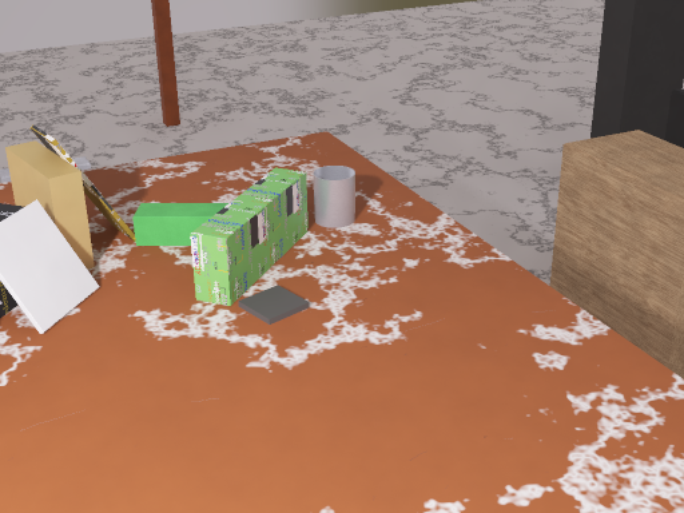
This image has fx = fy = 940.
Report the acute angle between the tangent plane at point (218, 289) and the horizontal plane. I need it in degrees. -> 90 deg
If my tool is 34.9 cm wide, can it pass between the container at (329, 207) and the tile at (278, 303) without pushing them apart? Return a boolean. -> False
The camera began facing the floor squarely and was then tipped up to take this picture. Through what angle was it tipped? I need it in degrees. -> 64 deg
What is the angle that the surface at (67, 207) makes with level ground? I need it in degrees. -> 90 deg
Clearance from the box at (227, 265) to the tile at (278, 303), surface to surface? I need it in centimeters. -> 0.7 cm
